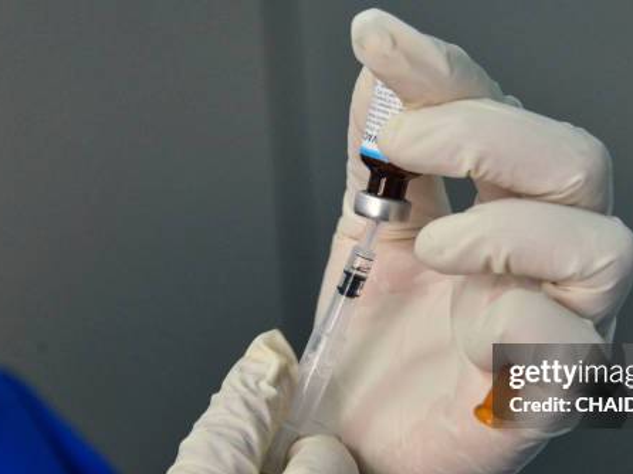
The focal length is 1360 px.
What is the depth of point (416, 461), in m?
0.332
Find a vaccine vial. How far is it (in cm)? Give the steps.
Position in the image: (379, 166)
Edge pixels: (378, 80), (385, 220)
Size in pixels = sqrt((385 - 378)^2 + (220 - 80)^2) = 140 px
Actual size: about 3.3 cm
Distance from the camera = focal length * actual size / size in pixels = 1360 * 3.3 / 140 = 32.1 cm
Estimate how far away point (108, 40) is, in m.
0.424
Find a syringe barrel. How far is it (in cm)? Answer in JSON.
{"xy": [321, 361], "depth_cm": 34.1}
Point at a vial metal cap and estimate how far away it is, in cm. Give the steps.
Position in the image: (381, 207)
Edge pixels: (355, 202), (410, 212)
Size in pixels = sqrt((410 - 355)^2 + (212 - 202)^2) = 56 px
Actual size: about 1.3 cm
Distance from the camera = focal length * actual size / size in pixels = 1360 * 1.3 / 56 = 31.6 cm
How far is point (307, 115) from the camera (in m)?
0.454
